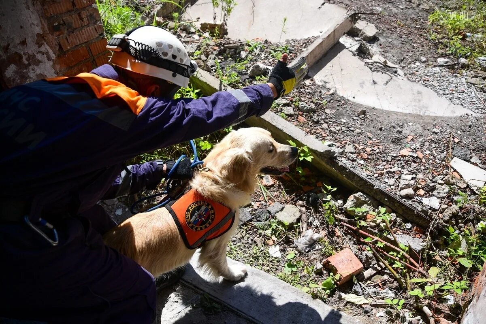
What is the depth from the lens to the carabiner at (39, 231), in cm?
168.6
